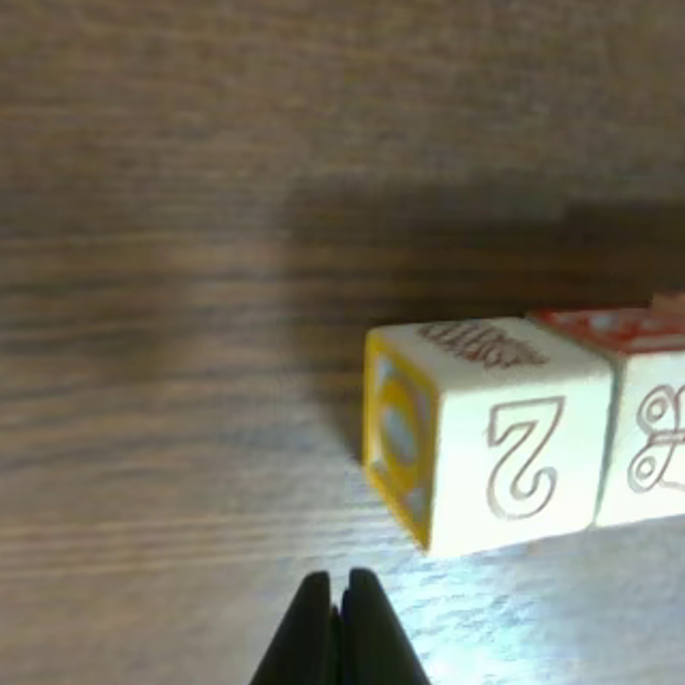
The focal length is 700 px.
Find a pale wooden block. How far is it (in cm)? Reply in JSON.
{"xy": [484, 392], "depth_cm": 10.1}
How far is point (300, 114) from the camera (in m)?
0.110
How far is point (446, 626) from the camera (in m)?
0.152
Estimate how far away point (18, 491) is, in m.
0.114
